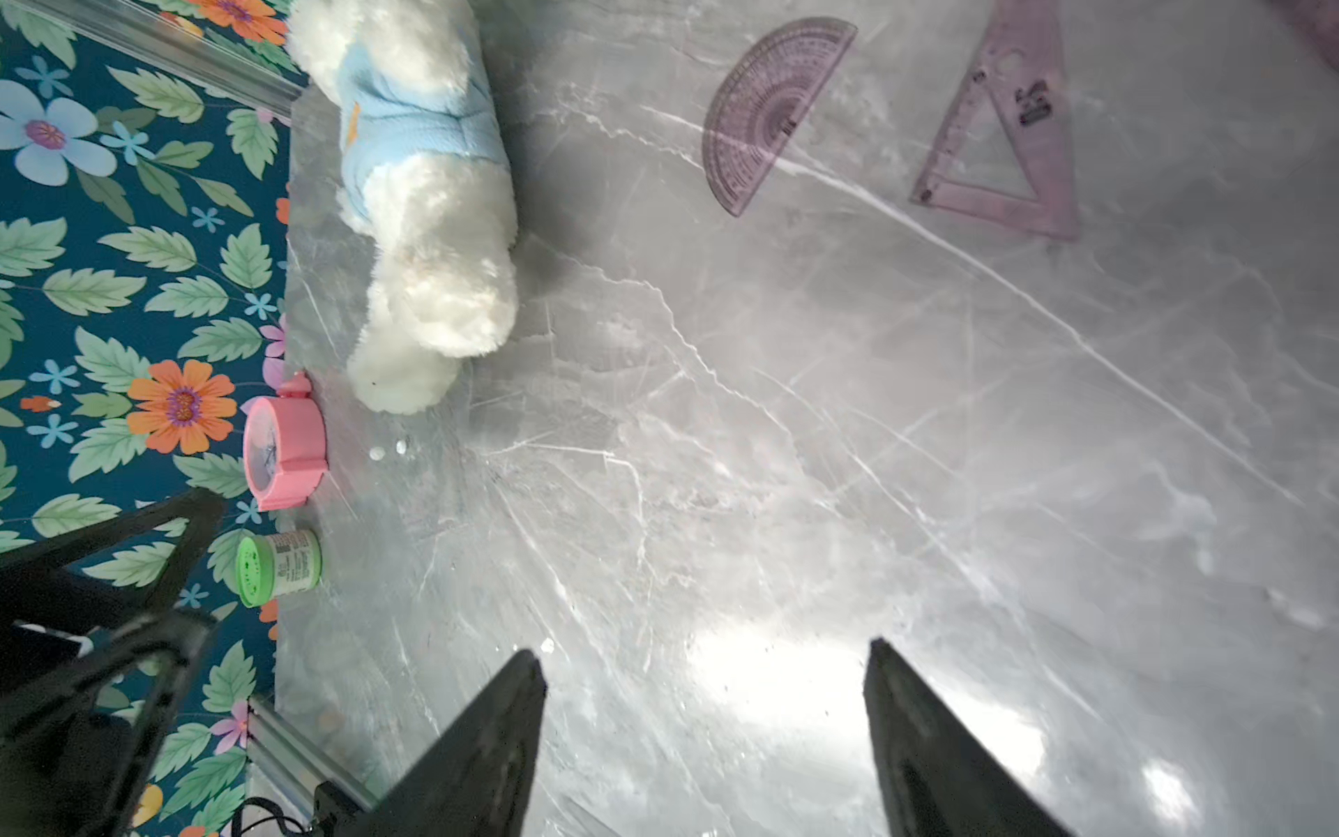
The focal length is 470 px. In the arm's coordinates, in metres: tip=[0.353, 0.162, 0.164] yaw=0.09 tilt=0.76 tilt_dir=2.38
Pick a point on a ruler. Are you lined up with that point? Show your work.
Ruler: at (1015, 74)
Going straight down, the gripper lands at: (864, 545)
Offset right in the image ≈ 0.066 m
Offset up in the image ≈ 0.191 m
Image right, in the arm's axes = (cos(yaw), sin(yaw)) = (cos(0.09), sin(0.09)) = (0.996, 0.090)
Image up, in the arm's axes = (-sin(yaw), cos(yaw)) = (-0.090, 0.996)
Move = offset right × image right + offset up × image up = 0.066 × (0.996, 0.090) + 0.191 × (-0.090, 0.996) = (0.049, 0.196) m
Goal = tip + move = (0.353, 0.162) + (0.049, 0.196) = (0.402, 0.358) m
Length of the move = √(0.049² + 0.196²) = 0.202 m
Lined up (within 0.02 m)? 0.202 ≥ 0.02, so no
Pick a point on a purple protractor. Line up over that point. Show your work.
Purple protractor: at (778, 77)
Going straight down, the gripper lands at: (864, 545)
Offset right in the image ≈ -0.039 m
Offset up in the image ≈ 0.229 m
Image right, in the arm's axes = (cos(yaw), sin(yaw)) = (cos(0.09), sin(0.09)) = (0.996, 0.090)
Image up, in the arm's axes = (-sin(yaw), cos(yaw)) = (-0.090, 0.996)
Move = offset right × image right + offset up × image up = -0.039 × (0.996, 0.090) + 0.229 × (-0.090, 0.996) = (-0.059, 0.225) m
Goal = tip + move = (0.353, 0.162) + (-0.059, 0.225) = (0.294, 0.387) m
Length of the move = √((-0.059)² + 0.225²) = 0.233 m
Already lined up (within 0.02 m)? 0.233 ≥ 0.02, so no
